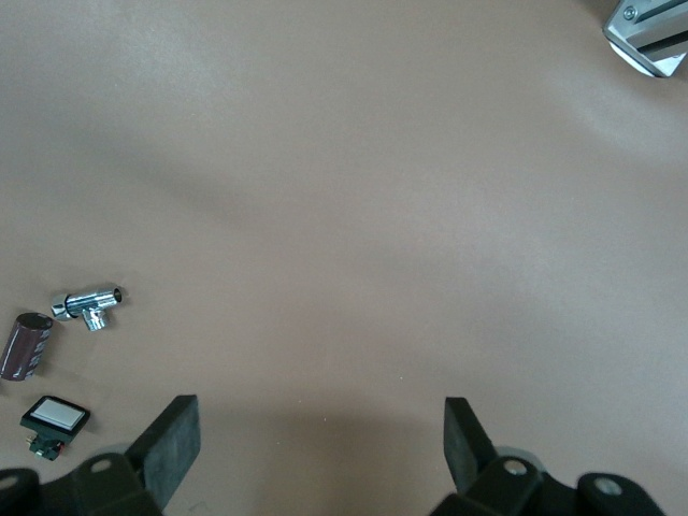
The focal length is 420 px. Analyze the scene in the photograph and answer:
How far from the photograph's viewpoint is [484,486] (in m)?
0.098

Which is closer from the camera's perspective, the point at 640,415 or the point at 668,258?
the point at 668,258

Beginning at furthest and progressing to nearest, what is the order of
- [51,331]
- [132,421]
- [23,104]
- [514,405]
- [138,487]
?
1. [514,405]
2. [132,421]
3. [51,331]
4. [23,104]
5. [138,487]

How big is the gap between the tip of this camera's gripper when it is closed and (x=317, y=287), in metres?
0.265

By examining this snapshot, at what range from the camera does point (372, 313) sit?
0.436m

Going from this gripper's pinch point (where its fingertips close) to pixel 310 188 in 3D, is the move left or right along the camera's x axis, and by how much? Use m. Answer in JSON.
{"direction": "left", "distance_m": 0.026}

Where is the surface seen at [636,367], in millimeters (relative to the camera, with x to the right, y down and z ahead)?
(333, 120, 475)

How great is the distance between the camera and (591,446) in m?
0.495

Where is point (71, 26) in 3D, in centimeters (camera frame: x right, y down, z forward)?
(-23.8, -20.4, 35.7)

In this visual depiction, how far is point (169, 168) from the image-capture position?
1.277ft

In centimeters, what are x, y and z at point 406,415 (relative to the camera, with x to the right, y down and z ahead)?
(6.7, 17.2, 46.7)

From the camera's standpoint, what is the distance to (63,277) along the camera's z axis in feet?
1.331

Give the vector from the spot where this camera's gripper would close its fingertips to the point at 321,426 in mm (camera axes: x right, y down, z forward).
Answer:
(-18, 120, 298)

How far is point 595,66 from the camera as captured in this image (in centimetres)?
39.6

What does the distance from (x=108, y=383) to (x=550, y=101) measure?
1.742 ft

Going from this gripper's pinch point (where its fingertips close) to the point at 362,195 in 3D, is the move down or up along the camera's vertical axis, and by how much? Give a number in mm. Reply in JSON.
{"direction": "up", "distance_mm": 128}

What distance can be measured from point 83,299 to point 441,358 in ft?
1.198

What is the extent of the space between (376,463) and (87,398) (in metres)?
0.324

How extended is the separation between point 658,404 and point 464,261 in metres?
0.304

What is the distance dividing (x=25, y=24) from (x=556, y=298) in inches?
22.18

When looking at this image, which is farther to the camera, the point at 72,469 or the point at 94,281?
the point at 72,469

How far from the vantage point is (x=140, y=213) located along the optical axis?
397 millimetres

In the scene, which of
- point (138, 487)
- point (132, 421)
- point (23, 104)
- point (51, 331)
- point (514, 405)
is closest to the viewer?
point (138, 487)

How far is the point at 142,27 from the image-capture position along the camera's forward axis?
361 mm

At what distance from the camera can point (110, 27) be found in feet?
1.178

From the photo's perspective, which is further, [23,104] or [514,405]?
[514,405]

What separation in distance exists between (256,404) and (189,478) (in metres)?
0.121
